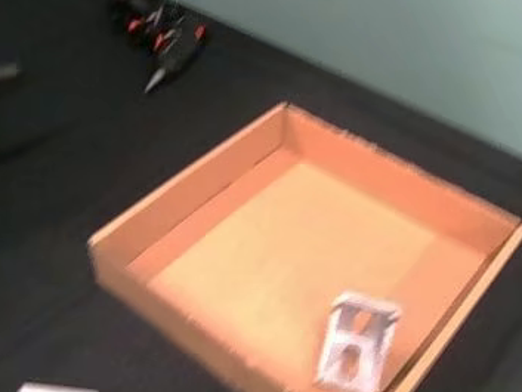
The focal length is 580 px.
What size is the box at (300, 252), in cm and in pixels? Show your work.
Physical span ~ 20.2 cm
Endpoints: (185, 169), (439, 353)
Apparent span = sqrt((439 - 185)**2 + (353 - 169)**2) = 314 px
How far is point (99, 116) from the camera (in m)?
0.519
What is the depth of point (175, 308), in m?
0.332
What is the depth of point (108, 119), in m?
0.516
